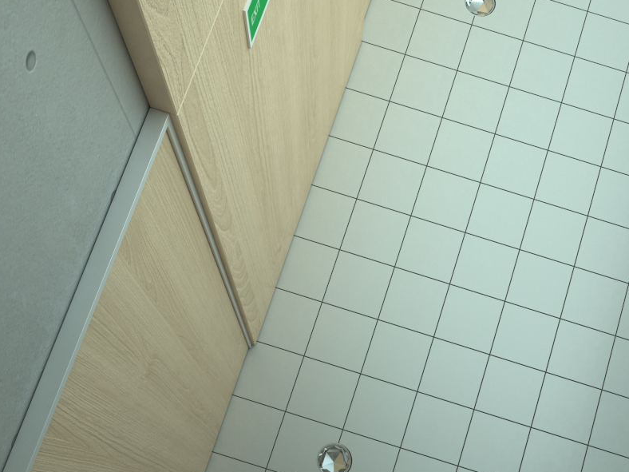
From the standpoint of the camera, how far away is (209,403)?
3.10m

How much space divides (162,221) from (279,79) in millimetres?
978

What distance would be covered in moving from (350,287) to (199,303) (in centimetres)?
143

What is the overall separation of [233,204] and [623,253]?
2.46 meters

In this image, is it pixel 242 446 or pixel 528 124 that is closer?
pixel 242 446

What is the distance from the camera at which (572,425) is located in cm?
349

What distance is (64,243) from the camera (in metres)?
1.56

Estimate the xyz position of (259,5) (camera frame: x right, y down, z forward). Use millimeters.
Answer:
(-156, -652, 2276)

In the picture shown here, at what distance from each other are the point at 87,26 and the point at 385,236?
2634 mm

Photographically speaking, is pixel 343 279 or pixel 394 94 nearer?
pixel 343 279

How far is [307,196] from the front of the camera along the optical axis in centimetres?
406

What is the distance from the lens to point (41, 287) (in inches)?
59.0

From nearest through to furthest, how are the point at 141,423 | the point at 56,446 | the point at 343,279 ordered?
the point at 56,446 → the point at 141,423 → the point at 343,279

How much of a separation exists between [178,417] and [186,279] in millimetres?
649

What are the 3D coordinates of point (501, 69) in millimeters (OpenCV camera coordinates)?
(1119, -955, 4402)

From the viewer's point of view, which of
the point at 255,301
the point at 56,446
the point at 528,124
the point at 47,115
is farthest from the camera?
the point at 528,124

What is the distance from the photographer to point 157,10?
63.4 inches

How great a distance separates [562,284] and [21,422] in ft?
10.2

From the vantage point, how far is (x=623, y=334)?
146 inches

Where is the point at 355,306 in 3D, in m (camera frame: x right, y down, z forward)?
(0.23, 0.38, 3.78)

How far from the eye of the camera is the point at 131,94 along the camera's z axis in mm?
1740

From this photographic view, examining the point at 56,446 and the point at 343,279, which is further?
the point at 343,279

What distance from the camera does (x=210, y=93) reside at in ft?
6.72
